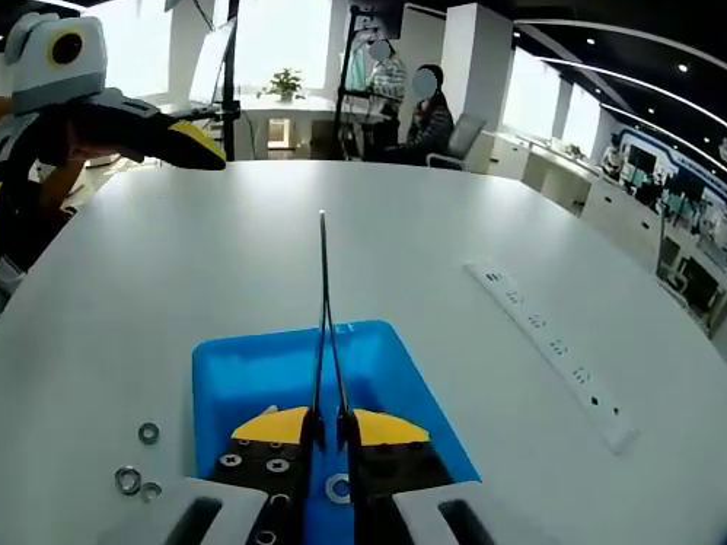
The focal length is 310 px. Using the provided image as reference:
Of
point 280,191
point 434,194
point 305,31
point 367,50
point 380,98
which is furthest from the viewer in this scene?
point 305,31

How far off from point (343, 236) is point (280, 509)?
35.5 centimetres

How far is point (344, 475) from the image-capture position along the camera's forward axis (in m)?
0.151

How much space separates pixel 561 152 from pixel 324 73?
378.9cm

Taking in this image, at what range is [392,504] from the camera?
0.054m

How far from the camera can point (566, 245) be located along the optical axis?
0.526 m

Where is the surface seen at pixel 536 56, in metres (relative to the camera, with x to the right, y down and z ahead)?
(3.126, -3.688, 3.723)

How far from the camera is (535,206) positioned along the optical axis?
71.5 cm

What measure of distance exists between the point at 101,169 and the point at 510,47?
5658 mm

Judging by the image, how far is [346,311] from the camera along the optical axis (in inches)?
10.90

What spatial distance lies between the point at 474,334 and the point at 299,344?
0.578ft

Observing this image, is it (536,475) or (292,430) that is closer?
(292,430)

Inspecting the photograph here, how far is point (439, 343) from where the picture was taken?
261mm

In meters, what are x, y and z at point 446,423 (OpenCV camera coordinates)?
(0.043, 0.075, 0.138)

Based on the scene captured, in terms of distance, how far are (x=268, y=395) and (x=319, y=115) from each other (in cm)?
214.0

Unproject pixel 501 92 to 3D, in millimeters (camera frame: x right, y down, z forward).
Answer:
(2014, -2501, 3495)

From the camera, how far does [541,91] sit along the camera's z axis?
392.2cm

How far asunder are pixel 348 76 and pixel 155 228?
66.45 inches

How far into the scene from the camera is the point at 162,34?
8.075ft

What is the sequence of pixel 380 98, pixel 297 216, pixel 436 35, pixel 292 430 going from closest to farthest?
pixel 292 430 → pixel 297 216 → pixel 380 98 → pixel 436 35

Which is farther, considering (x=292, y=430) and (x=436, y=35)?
(x=436, y=35)

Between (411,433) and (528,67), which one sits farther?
(528,67)

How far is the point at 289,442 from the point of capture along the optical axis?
0.078 metres
